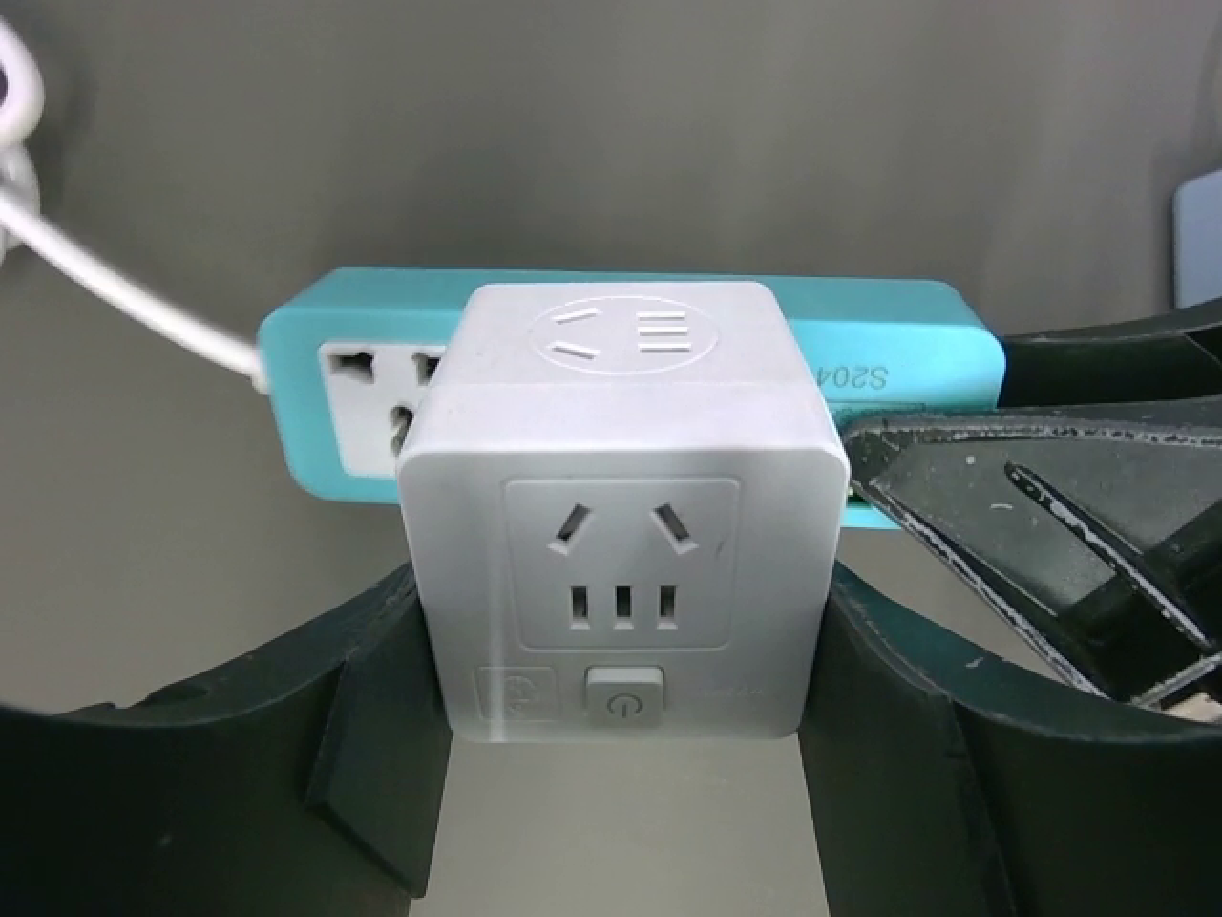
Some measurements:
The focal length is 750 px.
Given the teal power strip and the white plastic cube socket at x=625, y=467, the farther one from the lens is the teal power strip.
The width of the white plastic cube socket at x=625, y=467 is 6 cm.
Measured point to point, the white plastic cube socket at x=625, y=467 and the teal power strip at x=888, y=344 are 8 cm apart.
